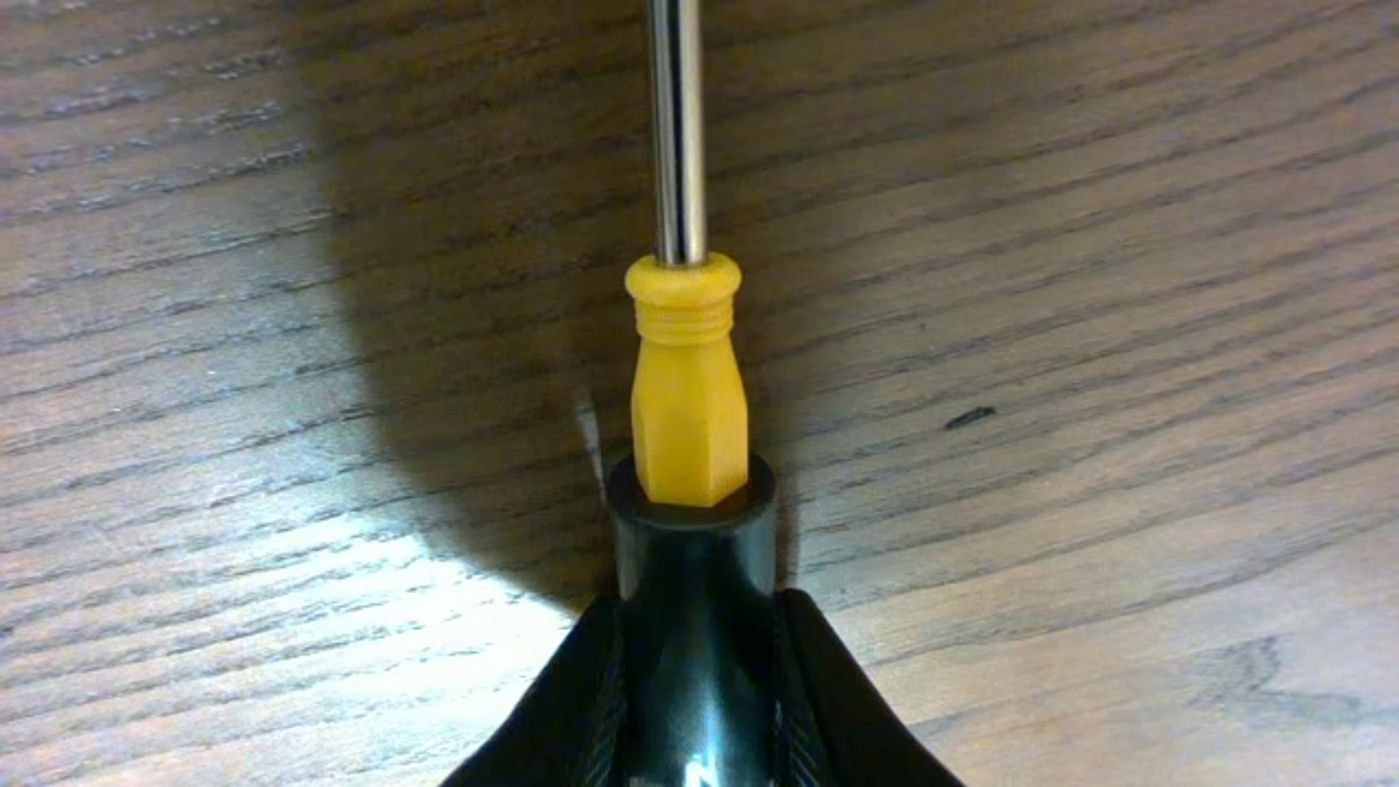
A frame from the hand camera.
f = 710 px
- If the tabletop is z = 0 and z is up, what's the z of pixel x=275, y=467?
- Around 0.0 cm
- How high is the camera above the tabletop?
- Around 7.1 cm
